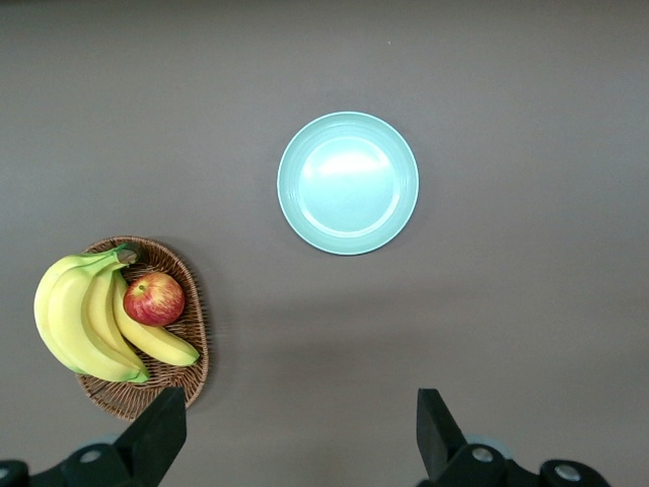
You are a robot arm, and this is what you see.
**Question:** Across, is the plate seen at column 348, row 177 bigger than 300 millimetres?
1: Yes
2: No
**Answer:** 2

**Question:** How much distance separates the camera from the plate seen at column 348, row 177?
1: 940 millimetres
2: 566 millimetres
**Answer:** 2

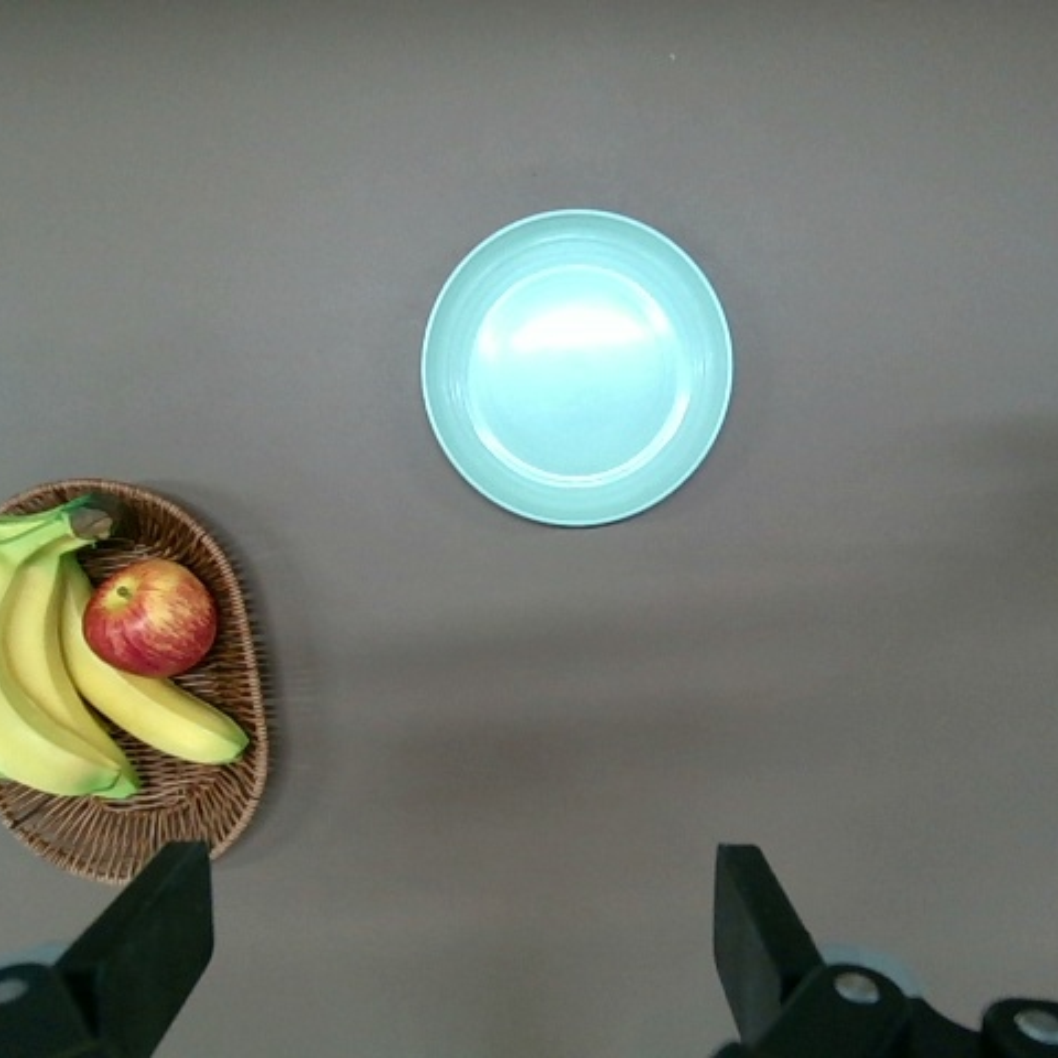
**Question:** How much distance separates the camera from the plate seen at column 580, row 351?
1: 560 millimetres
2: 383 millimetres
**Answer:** 1

